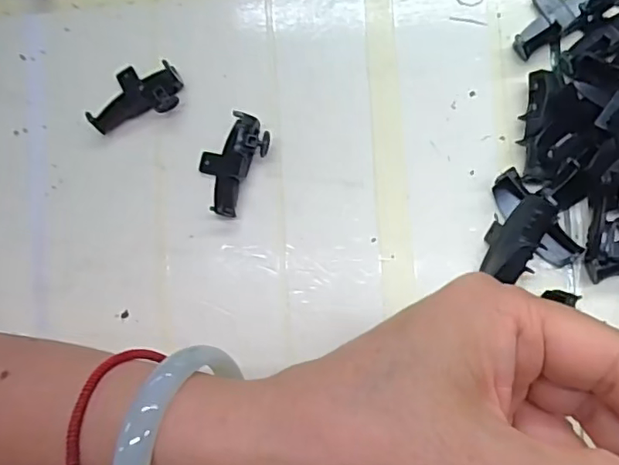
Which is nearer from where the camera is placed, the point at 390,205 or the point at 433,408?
the point at 433,408

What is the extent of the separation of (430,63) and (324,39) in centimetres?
4.5

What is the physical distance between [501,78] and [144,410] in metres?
0.180

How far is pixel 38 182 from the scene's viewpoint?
0.864 feet

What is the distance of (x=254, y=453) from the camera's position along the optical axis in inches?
5.54

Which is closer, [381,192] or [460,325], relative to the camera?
[460,325]

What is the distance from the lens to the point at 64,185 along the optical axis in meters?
0.265

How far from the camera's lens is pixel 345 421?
0.134 meters

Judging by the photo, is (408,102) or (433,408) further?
(408,102)

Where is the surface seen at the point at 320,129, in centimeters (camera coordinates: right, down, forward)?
(0.5, -4.2, 24.2)

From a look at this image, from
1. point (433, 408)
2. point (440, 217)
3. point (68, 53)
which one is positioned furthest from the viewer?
point (68, 53)

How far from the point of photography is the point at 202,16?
261 millimetres

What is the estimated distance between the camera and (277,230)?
23.8 cm

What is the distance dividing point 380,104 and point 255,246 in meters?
0.078

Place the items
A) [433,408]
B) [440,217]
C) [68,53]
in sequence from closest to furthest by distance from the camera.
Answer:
[433,408]
[440,217]
[68,53]

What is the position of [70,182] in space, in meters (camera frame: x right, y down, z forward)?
(-0.104, -0.021, 0.263)

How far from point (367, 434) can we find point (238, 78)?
0.564 ft

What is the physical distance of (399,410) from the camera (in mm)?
132

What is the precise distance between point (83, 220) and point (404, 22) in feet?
0.526

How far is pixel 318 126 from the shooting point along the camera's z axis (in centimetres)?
24.3

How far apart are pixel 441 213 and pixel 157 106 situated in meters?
0.126

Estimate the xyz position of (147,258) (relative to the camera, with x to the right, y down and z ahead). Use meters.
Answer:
(-0.068, 0.012, 0.249)

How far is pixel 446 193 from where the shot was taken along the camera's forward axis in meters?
0.227
